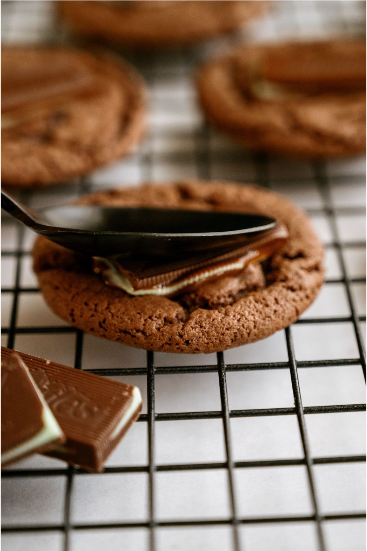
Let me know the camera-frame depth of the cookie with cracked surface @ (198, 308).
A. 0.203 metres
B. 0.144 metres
A. 0.203 metres
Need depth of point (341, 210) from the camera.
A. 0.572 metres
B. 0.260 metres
B. 0.260 metres
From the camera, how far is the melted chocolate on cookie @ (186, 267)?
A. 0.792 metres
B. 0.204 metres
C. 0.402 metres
B. 0.204 metres
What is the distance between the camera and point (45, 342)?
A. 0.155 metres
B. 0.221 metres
B. 0.221 metres
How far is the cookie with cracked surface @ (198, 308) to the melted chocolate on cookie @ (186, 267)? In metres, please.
0.010 metres.
